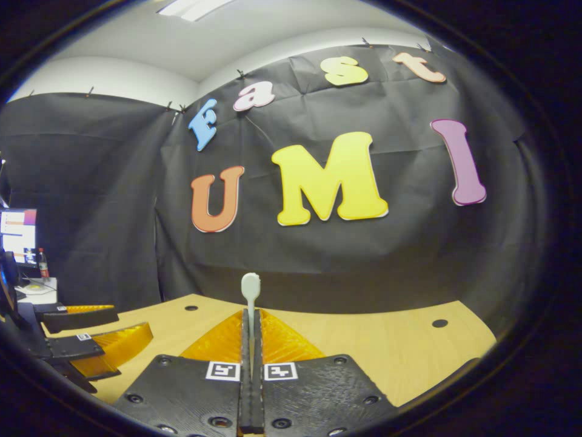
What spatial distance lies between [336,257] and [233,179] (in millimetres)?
552

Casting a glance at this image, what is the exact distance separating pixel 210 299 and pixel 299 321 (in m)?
0.430

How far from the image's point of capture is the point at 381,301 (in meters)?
0.502

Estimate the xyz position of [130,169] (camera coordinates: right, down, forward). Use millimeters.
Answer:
(-990, -370, 875)

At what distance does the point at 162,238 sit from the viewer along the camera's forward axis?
0.939 metres

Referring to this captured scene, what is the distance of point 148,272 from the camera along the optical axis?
884 mm

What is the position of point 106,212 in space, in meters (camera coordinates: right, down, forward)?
(-1.012, -0.052, 0.714)

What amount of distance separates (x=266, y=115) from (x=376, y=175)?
569 millimetres

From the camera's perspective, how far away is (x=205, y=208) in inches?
33.21

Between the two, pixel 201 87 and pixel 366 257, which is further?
pixel 201 87

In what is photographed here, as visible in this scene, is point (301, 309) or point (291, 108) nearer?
point (301, 309)

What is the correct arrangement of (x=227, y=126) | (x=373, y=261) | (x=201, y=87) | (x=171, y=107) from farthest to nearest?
(x=201, y=87) → (x=171, y=107) → (x=227, y=126) → (x=373, y=261)

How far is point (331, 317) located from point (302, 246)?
287 millimetres

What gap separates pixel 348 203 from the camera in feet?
1.861

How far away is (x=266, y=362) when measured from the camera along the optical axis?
2.78 inches

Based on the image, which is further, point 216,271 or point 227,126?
point 227,126

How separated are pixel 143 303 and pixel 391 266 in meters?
1.251

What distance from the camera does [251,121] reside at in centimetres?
79.8

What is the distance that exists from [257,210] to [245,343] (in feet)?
2.106

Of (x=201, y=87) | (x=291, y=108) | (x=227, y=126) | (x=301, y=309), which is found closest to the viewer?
(x=301, y=309)

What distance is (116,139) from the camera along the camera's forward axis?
771 mm

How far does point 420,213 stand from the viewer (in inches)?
18.10

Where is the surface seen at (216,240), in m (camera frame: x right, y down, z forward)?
(-0.313, 0.106, 0.771)
